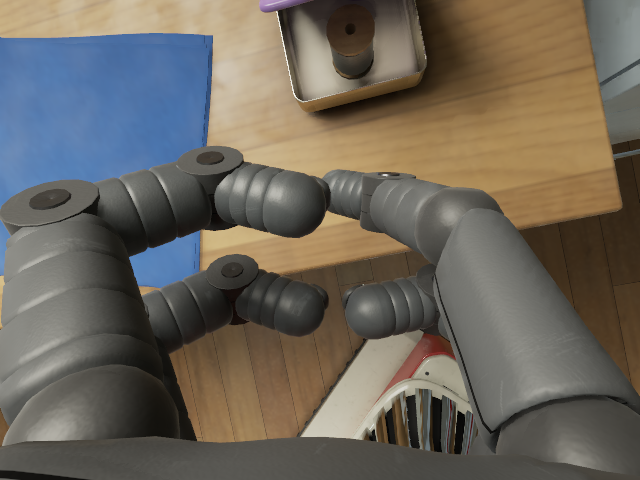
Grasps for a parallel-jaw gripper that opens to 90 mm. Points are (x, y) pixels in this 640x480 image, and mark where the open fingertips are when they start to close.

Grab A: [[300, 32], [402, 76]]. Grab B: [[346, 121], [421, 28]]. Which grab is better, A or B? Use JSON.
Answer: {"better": "A", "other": "slips"}

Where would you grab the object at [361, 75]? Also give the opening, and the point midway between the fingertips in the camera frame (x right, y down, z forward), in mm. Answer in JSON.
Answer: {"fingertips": [[314, 57], [390, 46]], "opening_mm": 52, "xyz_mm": [22, -130, 261]}

